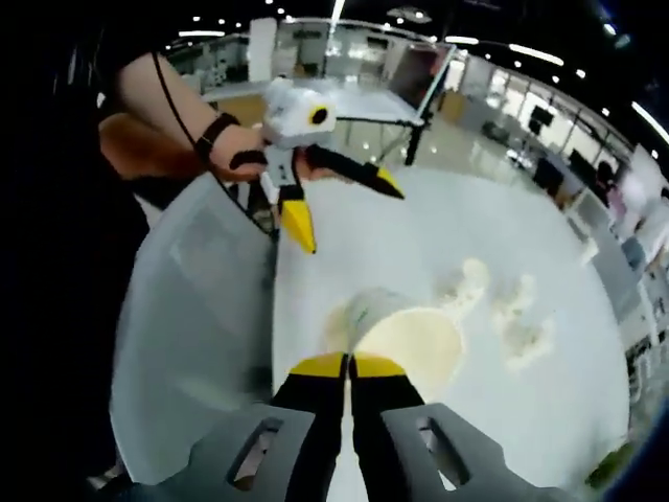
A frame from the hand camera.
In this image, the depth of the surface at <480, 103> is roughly 3.44 m.
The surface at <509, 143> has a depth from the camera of 3.75 m.
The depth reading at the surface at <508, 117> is 3.33 m.
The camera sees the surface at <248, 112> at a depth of 1.39 m.
